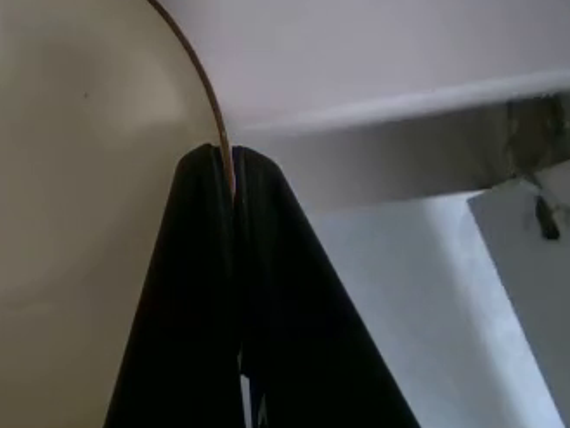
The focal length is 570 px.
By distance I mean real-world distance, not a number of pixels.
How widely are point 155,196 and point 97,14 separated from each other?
0.05m

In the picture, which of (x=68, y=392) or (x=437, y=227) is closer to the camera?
(x=68, y=392)

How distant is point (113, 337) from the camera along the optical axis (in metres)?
0.15

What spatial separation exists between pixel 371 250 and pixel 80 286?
419 millimetres

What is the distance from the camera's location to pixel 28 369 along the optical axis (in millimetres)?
155

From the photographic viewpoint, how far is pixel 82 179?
157mm

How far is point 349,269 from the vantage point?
1.814 feet

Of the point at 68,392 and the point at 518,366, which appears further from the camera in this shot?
the point at 518,366

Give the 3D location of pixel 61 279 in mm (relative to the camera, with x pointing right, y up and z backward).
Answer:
(-65, -20, -158)

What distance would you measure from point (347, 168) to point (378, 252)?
14.2 cm

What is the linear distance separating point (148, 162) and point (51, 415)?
7.5 centimetres

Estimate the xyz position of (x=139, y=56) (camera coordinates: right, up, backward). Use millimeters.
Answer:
(-40, 43, -148)

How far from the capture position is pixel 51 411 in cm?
15.2

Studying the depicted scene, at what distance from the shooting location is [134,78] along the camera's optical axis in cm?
15.0

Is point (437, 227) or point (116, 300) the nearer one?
point (116, 300)

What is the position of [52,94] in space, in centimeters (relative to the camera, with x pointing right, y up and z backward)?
(-6.8, 3.5, -15.6)

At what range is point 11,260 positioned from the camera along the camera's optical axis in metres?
0.16

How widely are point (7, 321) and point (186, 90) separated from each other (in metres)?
0.09

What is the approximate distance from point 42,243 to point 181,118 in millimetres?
56

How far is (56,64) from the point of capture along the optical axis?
0.15 meters

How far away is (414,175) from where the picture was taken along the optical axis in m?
0.43
